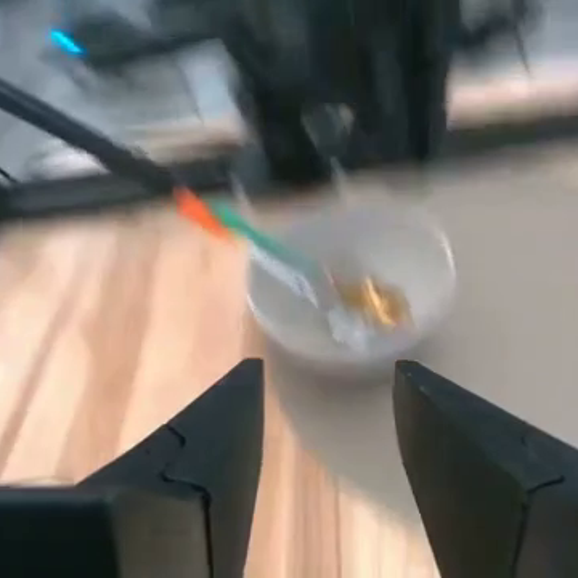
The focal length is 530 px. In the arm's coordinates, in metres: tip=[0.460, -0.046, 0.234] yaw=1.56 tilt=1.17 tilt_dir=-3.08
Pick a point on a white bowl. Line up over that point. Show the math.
White bowl: at (355, 289)
Where the gripper would land: below the image
Error right in the image ~ 0.018 m
Error up in the image ~ 0.249 m
Image right, in the arm's axes = (cos(yaw), sin(yaw)) = (cos(1.56), sin(1.56)) = (0.011, 1.000)
Image up, in the arm's axes = (-sin(yaw), cos(yaw)) = (-1.000, 0.011)
Move = error right * image right + error up * image up = 0.018 * (0.011, 1.000) + 0.249 * (-1.000, 0.011) = (-0.249, 0.021) m
Target = tip + move = (0.460, -0.046) + (-0.249, 0.021) = (0.211, -0.025) m
Distance to move = sqrt((-0.249)**2 + 0.021**2) = 0.250 m
Already lined up (within 0.02 m)? 0.250 >= 0.02, so no
